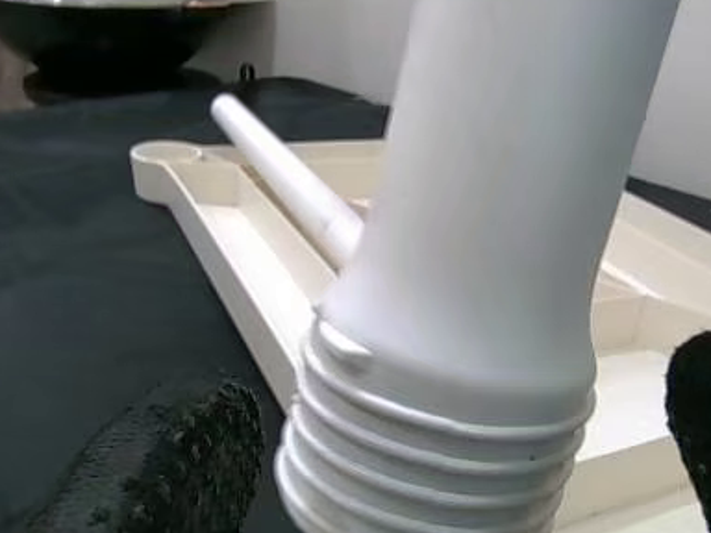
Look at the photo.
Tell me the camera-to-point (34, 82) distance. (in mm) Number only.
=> 947
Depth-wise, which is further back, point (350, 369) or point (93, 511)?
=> point (350, 369)
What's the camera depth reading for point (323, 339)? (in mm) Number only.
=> 94
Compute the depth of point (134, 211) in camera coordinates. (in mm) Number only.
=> 555
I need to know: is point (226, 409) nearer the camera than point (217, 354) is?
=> yes
